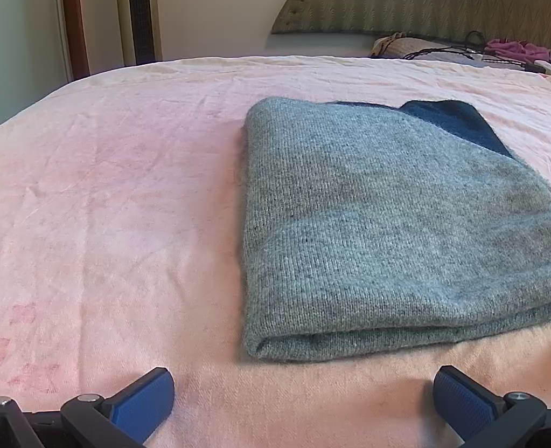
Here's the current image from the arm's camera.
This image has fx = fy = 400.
> Where in the image do you see the pink bed sheet, and how far from the camera (in centimetres)?
(x=84, y=220), 24.3 cm
> Which has the lower depth value, the grey knitted garment at pixel (x=397, y=220) or pixel (x=298, y=3)? Tell me briefly.
Going with the grey knitted garment at pixel (x=397, y=220).
